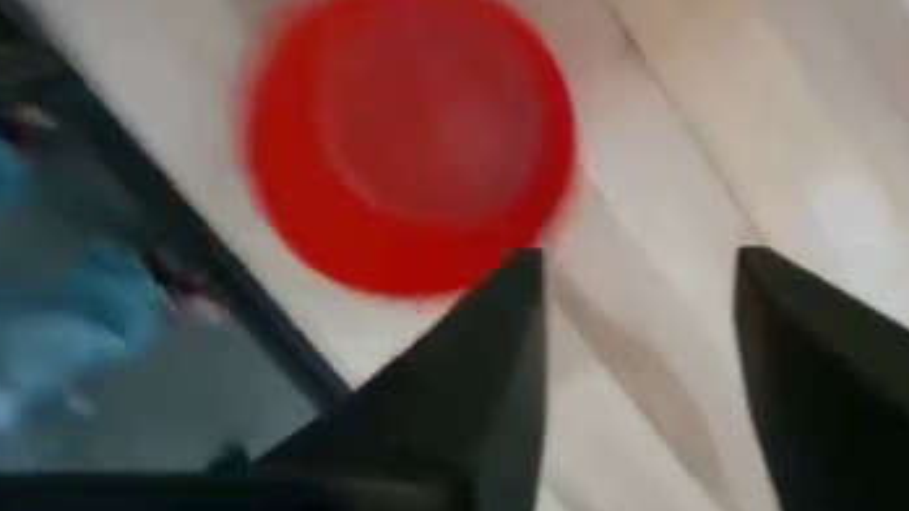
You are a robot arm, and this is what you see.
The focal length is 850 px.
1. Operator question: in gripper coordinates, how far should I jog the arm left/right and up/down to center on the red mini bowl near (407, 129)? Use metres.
0.078 metres left; 0.052 metres down.
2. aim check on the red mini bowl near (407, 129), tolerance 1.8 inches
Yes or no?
No
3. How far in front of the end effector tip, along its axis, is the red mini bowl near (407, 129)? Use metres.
Approximately 0.218 metres.
